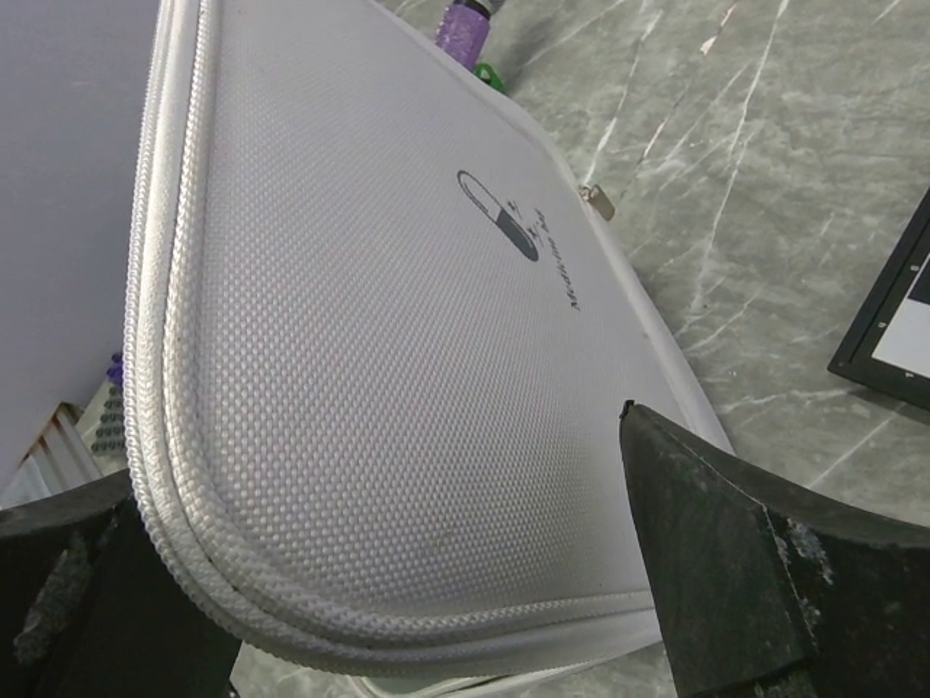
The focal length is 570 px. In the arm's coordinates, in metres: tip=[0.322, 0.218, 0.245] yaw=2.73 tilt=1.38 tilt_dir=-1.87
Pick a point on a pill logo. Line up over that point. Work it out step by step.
Pill logo: pixel (497, 214)
Spot straight below the gripper: (455, 416)
Gap right in the picture ≈ -0.001 m
Gap up in the picture ≈ 0.088 m
Picture right, in the arm's axes = (cos(yaw), sin(yaw)) = (cos(2.73), sin(2.73)) = (-0.916, 0.400)
Picture up, in the arm's axes = (-sin(yaw), cos(yaw)) = (-0.400, -0.916)
Move = gap right × picture right + gap up × picture up = -0.001 × (-0.916, 0.400) + 0.088 × (-0.400, -0.916) = (-0.034, -0.081) m
New position = tip + move = (0.322, 0.218) + (-0.034, -0.081) = (0.288, 0.137) m
Length of the move = √((-0.034)² + (-0.081)²) = 0.088 m
Lined up to begin with (within 0.02 m)? 0.088 ≥ 0.02, so no
